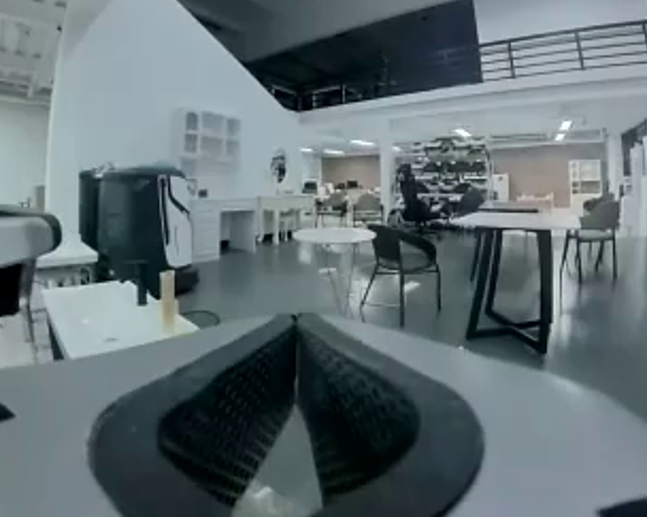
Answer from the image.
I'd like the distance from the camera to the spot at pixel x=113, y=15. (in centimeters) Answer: 244.9 centimeters or so.
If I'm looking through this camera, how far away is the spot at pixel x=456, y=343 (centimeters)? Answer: Close to 203.8 centimeters.
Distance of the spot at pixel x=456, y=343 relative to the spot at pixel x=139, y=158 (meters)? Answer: ~3.533 meters
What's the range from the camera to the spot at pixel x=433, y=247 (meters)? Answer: Somewhere near 2.262 meters.
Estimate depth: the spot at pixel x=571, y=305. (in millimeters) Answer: Its depth is about 2405 millimeters.
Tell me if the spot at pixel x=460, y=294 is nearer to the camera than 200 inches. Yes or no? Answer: Yes.
